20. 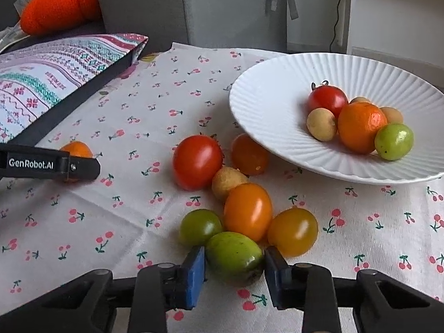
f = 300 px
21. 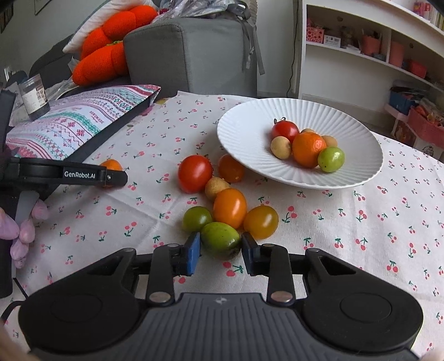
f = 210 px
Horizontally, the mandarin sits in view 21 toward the right.
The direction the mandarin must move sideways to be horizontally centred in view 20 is left.
